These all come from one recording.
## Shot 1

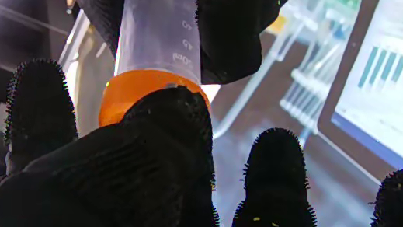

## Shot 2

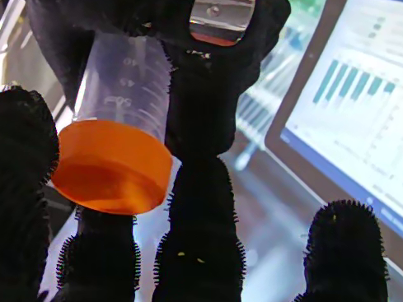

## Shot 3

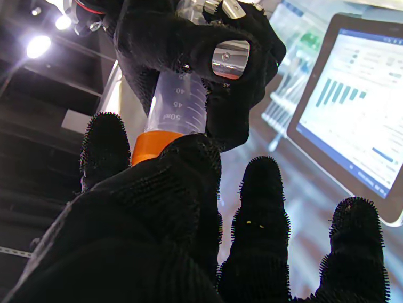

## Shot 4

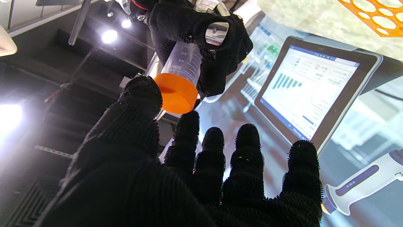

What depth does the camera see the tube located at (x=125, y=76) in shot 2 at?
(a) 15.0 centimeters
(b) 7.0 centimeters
(a)
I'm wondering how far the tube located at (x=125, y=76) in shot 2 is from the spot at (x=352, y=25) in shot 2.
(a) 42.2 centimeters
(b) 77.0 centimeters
(b)
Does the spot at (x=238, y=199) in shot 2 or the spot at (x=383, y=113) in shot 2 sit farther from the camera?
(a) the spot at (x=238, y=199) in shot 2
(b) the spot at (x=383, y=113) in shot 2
(a)
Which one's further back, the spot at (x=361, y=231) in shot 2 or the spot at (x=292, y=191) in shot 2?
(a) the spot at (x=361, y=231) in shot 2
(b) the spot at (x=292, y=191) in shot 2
(b)
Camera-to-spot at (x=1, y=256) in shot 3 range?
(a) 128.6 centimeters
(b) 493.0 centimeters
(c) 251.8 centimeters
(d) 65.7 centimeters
(c)
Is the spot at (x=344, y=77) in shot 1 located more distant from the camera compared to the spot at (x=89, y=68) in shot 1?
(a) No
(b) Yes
(a)
